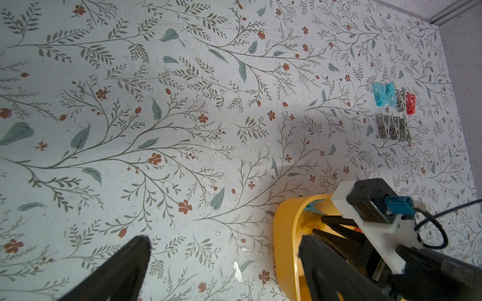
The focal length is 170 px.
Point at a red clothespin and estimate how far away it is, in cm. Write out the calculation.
Location: (409, 96)
Edge pixels: (410, 94), (410, 114)
Span in pixels = 114 - 94 = 20 px
Real span: about 5.4 cm
Distance = focal length * real span / span in pixels = 170 * 5.4 / 20 = 45.9 cm
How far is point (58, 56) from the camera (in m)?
0.21
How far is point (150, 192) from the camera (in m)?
0.23
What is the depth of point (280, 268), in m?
0.25
